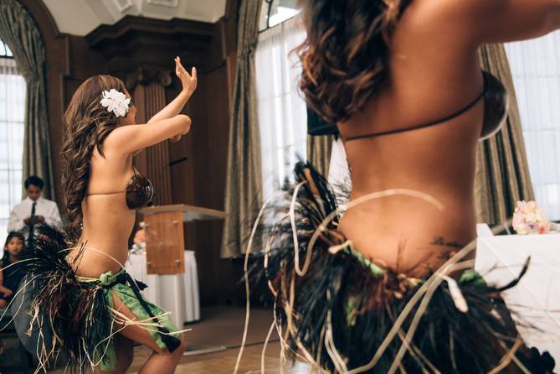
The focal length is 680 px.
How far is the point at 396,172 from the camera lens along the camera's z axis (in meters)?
1.25

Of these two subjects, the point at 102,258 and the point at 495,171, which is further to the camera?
the point at 495,171

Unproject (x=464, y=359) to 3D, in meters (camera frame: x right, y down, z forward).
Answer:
(0.30, 0.28, 1.11)

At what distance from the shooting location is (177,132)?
8.69ft

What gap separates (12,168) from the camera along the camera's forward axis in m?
8.37

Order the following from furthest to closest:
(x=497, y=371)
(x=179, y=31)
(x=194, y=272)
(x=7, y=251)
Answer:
1. (x=179, y=31)
2. (x=194, y=272)
3. (x=7, y=251)
4. (x=497, y=371)

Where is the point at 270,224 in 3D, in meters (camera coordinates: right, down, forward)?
(-0.02, 0.08, 1.45)

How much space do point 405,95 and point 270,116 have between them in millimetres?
6632

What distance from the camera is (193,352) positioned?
5148 millimetres

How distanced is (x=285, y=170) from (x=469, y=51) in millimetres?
503

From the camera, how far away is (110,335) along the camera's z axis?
2425 mm

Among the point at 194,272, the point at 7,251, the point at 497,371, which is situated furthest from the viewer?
the point at 194,272

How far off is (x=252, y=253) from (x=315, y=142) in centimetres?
549

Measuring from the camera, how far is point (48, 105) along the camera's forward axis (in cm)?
858

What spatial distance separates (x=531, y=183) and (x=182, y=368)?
13.1 ft

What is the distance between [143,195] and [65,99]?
21.8 ft

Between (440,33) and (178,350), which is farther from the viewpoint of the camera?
(178,350)

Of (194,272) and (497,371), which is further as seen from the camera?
(194,272)

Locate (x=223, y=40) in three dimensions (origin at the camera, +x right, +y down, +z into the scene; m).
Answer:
(-0.72, -1.85, 8.63)

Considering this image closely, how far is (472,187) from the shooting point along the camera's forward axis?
1.31m

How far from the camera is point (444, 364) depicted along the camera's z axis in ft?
3.69

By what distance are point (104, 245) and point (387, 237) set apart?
1.56 m

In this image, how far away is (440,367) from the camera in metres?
1.12
